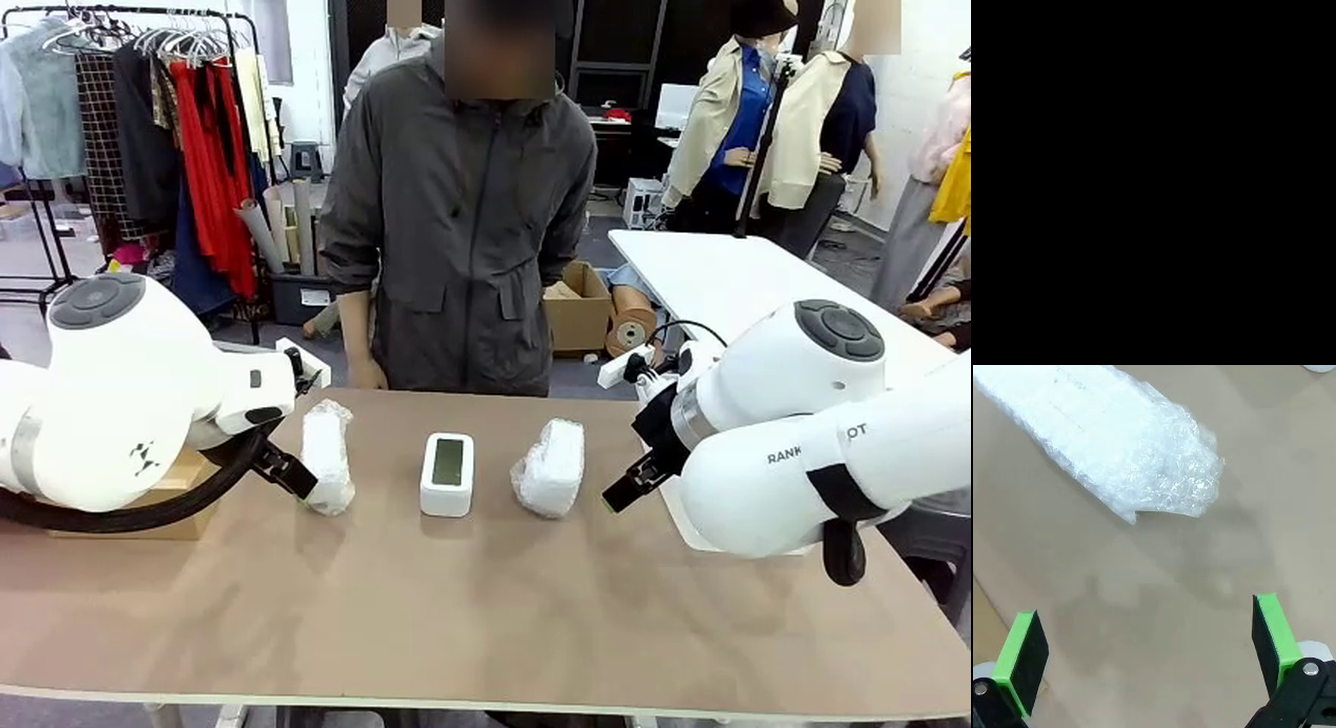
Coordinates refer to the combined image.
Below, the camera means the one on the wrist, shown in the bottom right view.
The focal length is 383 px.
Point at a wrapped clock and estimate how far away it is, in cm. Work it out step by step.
Position in the image: (1081, 408)
Opposite edges: (1045, 450), (1118, 369)
Apparent size = √((1118 - 1045)² + (450 - 369)²) = 109 px
Real size ≈ 5.5 cm
Distance = focal length · real size / apparent size = 383 · 5.5 / 109 = 19.3 cm
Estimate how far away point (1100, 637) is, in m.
0.25
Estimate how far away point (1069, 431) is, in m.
0.18
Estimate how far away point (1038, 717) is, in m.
0.25
